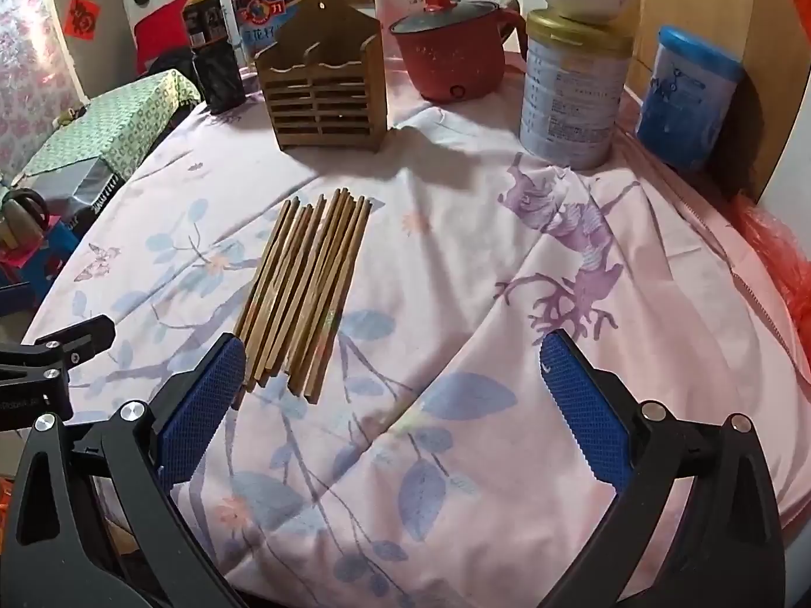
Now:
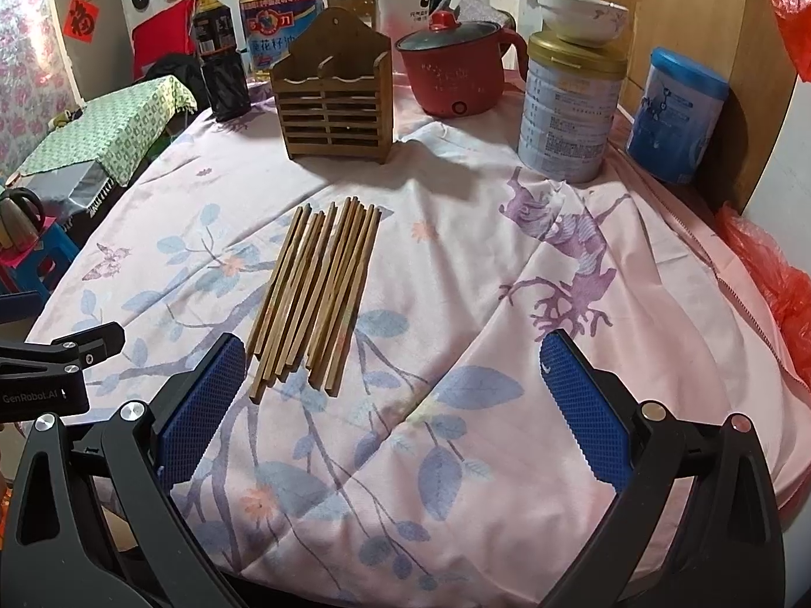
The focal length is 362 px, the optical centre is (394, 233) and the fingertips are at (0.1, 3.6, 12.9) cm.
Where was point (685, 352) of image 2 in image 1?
[697, 357]
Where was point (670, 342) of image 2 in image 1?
[681, 346]
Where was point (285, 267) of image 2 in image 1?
[270, 264]
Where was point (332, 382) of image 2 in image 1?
[311, 388]
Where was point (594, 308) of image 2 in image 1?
[599, 308]
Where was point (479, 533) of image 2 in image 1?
[460, 556]
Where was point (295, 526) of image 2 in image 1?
[269, 539]
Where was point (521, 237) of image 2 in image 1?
[521, 229]
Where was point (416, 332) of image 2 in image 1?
[402, 334]
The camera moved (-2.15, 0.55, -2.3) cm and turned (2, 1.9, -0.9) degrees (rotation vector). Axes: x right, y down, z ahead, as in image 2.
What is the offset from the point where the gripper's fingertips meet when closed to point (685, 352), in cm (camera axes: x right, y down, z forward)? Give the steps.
Same point in image 1: (697, 357)
Lens distortion: too large to triangulate
Estimated depth: about 21.5 cm
Right of the camera: about 24.2 cm
Down from the camera: about 9.9 cm
From the fingertips = (right, down, depth) - fingertips = (24.2, 9.9, 21.5) - (0.1, 3.6, 12.9) = (24.1, 6.3, 8.6) cm
Would the fingertips close on that exact spot? no
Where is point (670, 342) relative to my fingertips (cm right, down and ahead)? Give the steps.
Same point in image 1: (681, 346)
Lens distortion: too large to triangulate
Estimated depth: about 22.5 cm
Right of the camera: about 23.0 cm
Down from the camera: about 9.1 cm
From the fingertips = (right, down, depth) - fingertips = (23.0, 9.1, 22.5) - (0.1, 3.6, 12.9) = (22.9, 5.5, 9.6) cm
Would the fingertips close on that exact spot? no
